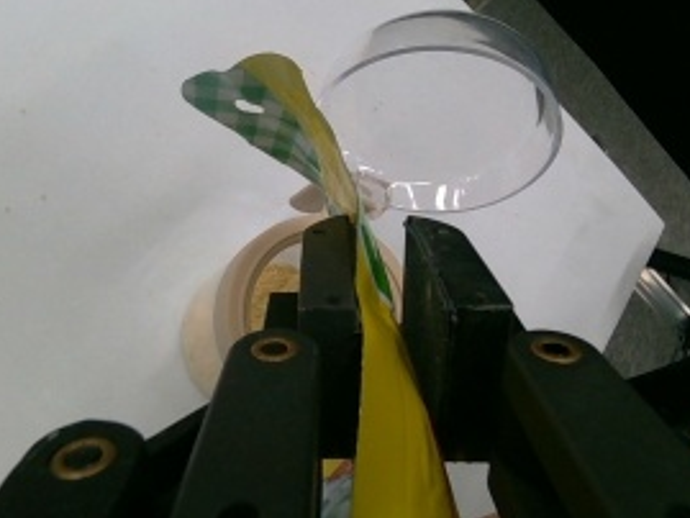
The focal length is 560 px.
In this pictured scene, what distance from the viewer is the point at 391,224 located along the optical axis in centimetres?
34.1

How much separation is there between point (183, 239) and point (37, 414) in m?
0.105

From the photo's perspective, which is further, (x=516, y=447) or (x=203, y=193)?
(x=203, y=193)

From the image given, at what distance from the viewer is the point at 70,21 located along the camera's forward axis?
0.285 metres

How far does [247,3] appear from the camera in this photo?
13.15 inches

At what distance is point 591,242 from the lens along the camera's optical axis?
1.363ft

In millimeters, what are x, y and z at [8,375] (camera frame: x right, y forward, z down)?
(-149, 239, 52)

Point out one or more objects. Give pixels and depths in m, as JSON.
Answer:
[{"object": "small beige bowl", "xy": [227, 306], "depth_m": 0.198}]

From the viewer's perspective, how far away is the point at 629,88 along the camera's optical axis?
1.063 meters

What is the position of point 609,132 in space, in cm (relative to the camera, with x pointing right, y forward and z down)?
(69.5, 148.9, -33.5)

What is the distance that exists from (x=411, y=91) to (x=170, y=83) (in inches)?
6.65

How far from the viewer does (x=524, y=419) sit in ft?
0.227

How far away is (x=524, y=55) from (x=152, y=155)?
20.1 centimetres

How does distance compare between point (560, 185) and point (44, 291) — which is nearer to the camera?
point (44, 291)

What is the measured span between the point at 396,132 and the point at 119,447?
0.161 metres

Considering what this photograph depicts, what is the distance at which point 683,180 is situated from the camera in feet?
5.029

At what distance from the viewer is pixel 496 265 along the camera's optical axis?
14.67 inches

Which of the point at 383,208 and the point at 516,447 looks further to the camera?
the point at 383,208
